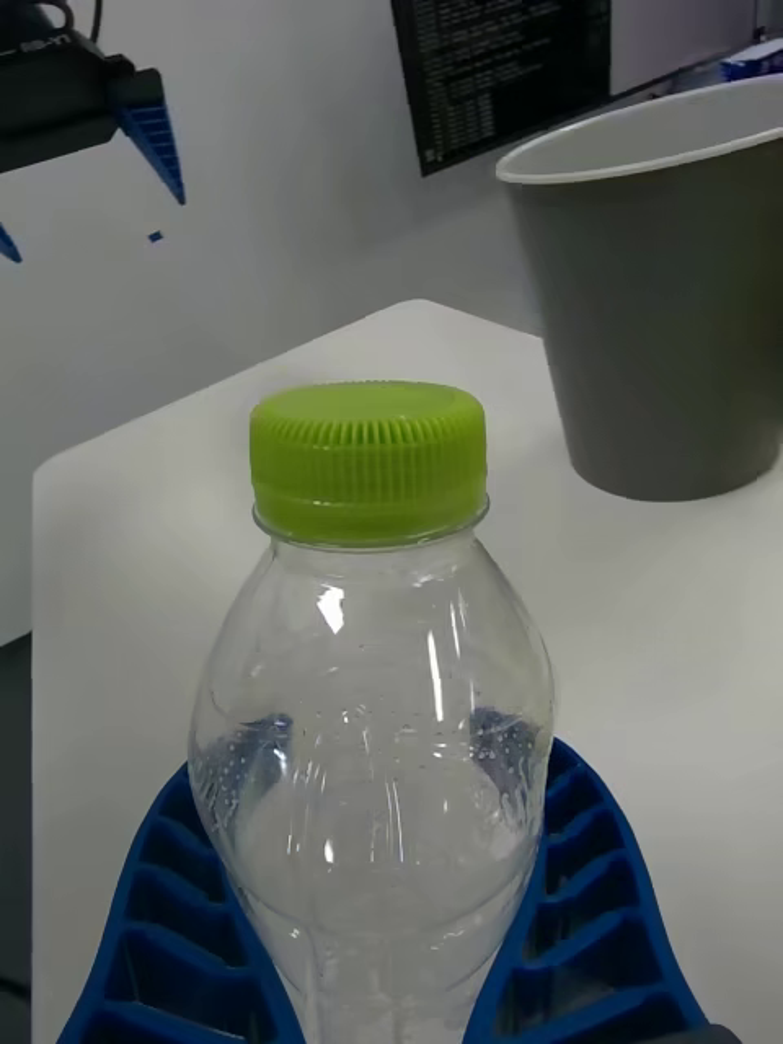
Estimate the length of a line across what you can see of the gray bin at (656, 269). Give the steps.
Physical size ≈ 28.6 cm
Opposite edges: (635, 107), (730, 488)
Apparent size = √((730 - 635)² + (488 - 107)²) = 393 px
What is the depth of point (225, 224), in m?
1.620
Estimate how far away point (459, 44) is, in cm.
136.2
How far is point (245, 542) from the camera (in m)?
0.568
